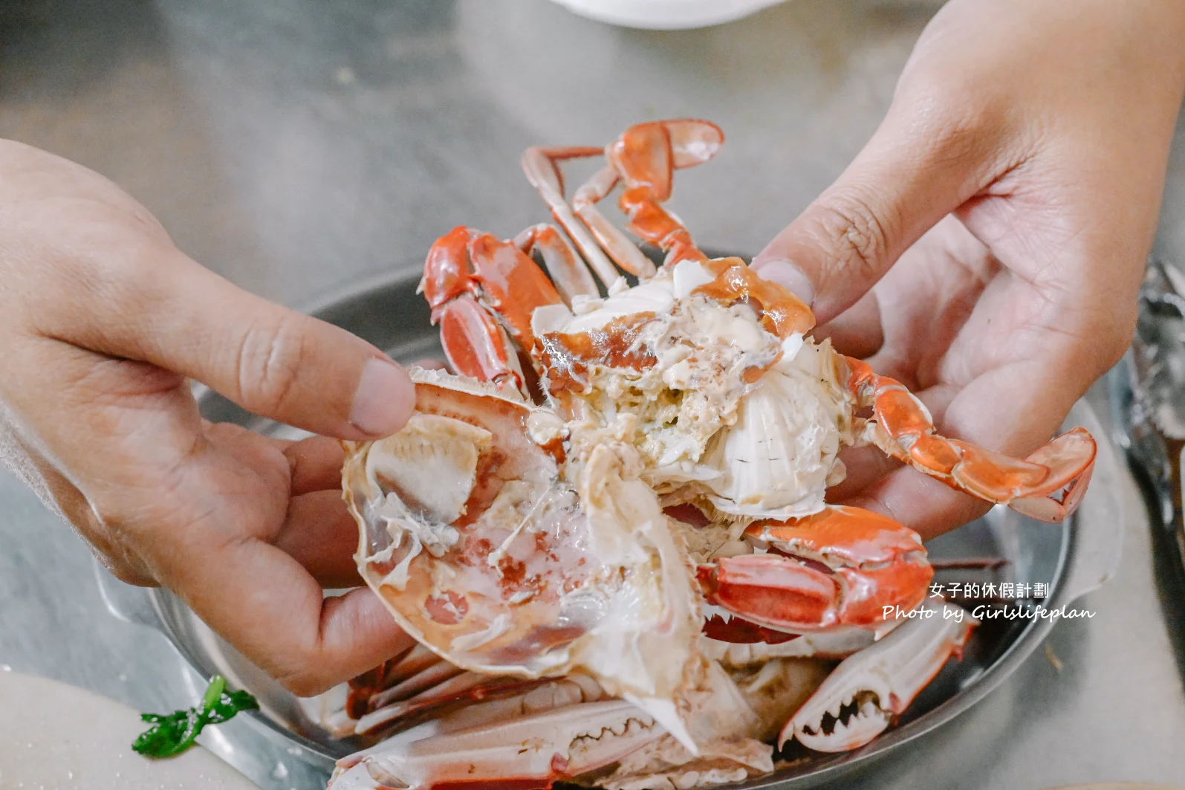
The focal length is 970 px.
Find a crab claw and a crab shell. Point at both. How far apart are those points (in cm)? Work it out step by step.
Crab claw: pixel (509, 750), depth: about 25.6 cm
Crab shell: pixel (524, 547), depth: about 22.2 cm
Difference across the image: about 5.9 cm
Depth difference = 25.6 - 22.2 = 3.4 cm
Straight-line distance = sqrt(difference across the image^2 + depth difference^2) = sqrt(5.9^2 + 3.4^2) = 6.8 cm
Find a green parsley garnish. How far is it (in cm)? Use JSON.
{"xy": [191, 720], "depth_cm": 25.5}
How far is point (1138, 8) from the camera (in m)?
0.309
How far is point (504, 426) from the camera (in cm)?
22.9
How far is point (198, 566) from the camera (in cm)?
21.4
